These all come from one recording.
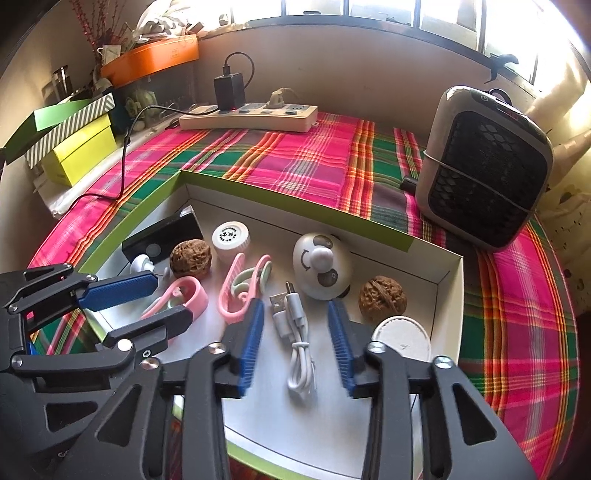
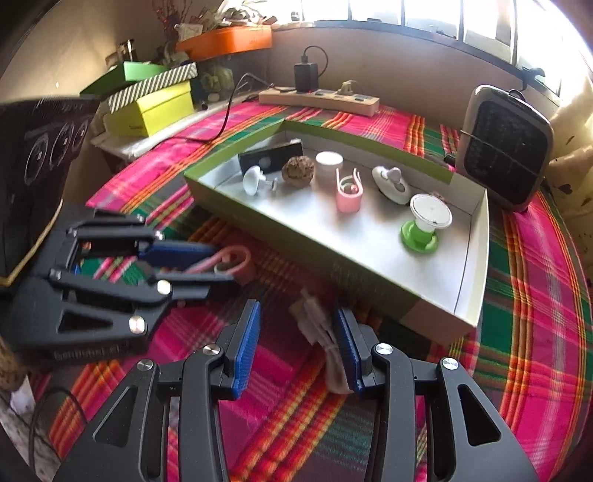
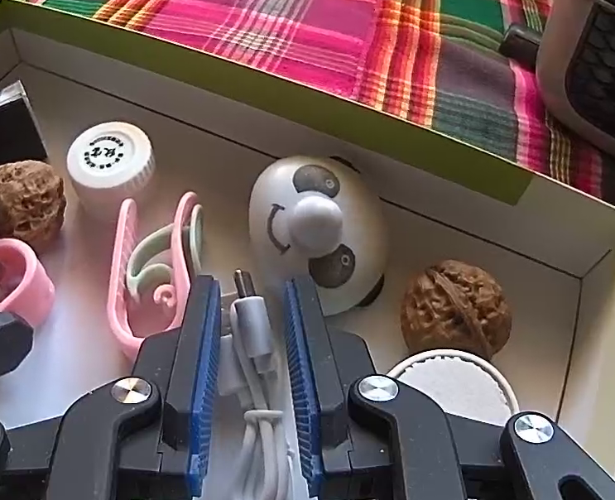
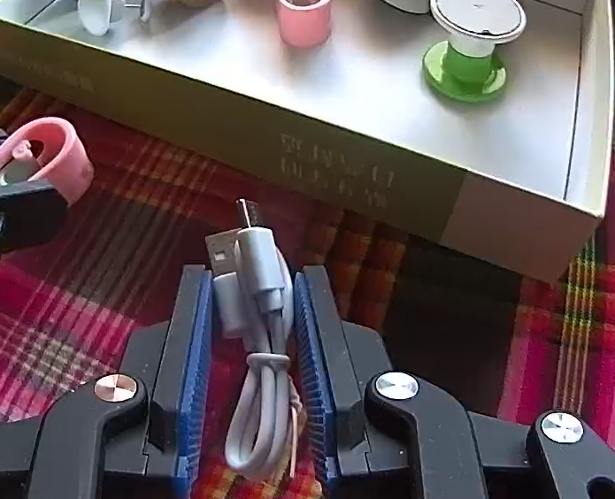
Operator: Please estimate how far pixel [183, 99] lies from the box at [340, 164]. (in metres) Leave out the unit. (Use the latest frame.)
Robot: 0.049
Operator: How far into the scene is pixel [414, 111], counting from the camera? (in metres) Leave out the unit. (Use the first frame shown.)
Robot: 0.346
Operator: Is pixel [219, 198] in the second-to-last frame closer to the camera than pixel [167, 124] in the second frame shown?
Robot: yes
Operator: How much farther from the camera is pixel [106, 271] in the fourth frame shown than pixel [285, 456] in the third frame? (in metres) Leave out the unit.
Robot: 0.036
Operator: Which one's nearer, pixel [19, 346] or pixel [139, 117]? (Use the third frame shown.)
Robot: pixel [19, 346]
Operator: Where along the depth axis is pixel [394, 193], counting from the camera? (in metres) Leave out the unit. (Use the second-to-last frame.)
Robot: 0.154
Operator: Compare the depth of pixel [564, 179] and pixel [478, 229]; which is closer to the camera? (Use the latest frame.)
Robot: pixel [478, 229]
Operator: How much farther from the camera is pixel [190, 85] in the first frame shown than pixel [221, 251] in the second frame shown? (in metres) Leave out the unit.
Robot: 0.298
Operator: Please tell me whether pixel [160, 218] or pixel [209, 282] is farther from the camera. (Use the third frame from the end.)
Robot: pixel [160, 218]
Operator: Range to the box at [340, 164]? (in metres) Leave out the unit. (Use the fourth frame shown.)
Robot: 0.141
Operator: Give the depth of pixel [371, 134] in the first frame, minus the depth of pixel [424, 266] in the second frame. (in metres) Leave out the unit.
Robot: 0.173
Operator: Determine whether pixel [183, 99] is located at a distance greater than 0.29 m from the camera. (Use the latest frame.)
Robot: no
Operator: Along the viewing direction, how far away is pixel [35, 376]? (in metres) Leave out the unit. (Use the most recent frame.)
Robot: 0.135
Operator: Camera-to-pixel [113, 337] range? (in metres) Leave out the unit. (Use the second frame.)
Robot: 0.062
